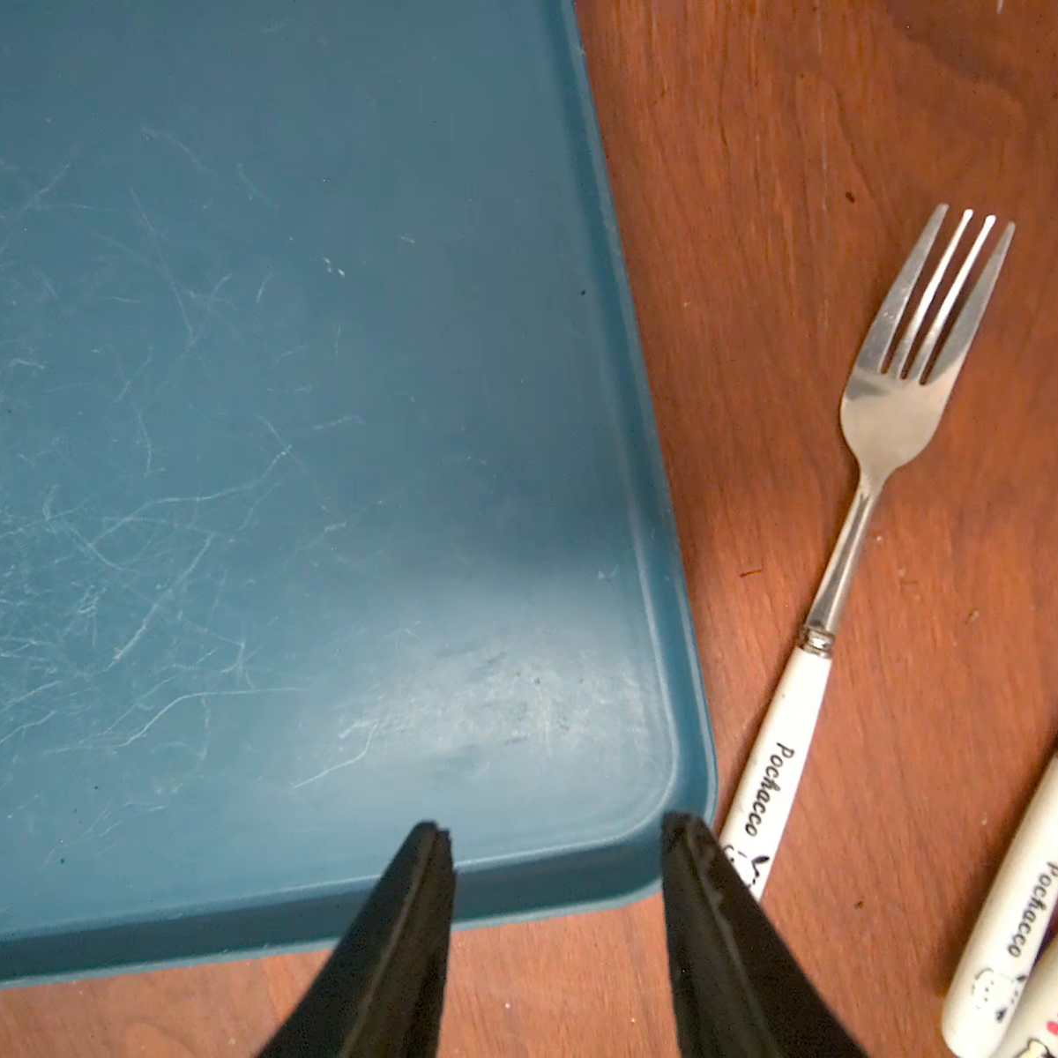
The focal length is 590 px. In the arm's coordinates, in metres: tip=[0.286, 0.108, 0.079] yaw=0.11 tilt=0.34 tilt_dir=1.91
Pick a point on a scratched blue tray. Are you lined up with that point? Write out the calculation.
Scratched blue tray: pixel (212, 553)
Where the gripper would land: (592, 690)
Error right in the picture ≈ -0.103 m
Error up in the picture ≈ 0.034 m
Picture right, in the arm's axes = (cos(yaw), sin(yaw)) = (cos(0.11), sin(0.11)) = (0.994, 0.110)
Picture up, in the arm's axes = (-sin(yaw), cos(yaw)) = (-0.110, 0.994)
Move = error right × picture right + error up × picture up = -0.103 × (0.994, 0.110) + 0.034 × (-0.110, 0.994) = (-0.106, 0.022) m
New position = tip + move = (0.286, 0.108) + (-0.106, 0.022) = (0.180, 0.130) m
Distance to move = √((-0.106)² + 0.022²) = 0.108 m
Lined up (within 0.02 m)? 0.108 ≥ 0.02, so no
